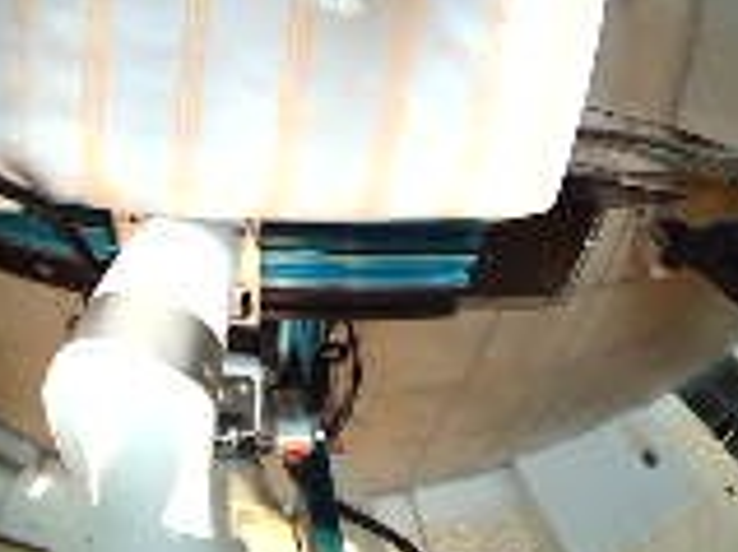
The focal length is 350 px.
### The spot at pixel (x=642, y=285) and the spot at pixel (x=123, y=34): which one is nearer to the camera?
The spot at pixel (x=123, y=34).

### The spot at pixel (x=211, y=173) and the spot at pixel (x=443, y=419): which one is nearer to the camera?
The spot at pixel (x=211, y=173).

### The spot at pixel (x=109, y=44) and the spot at pixel (x=568, y=364): which one is nearer to the camera?
The spot at pixel (x=109, y=44).

### Please compute the straight-line distance between the spot at pixel (x=610, y=317) and the spot at pixel (x=109, y=44).
138.2 centimeters.

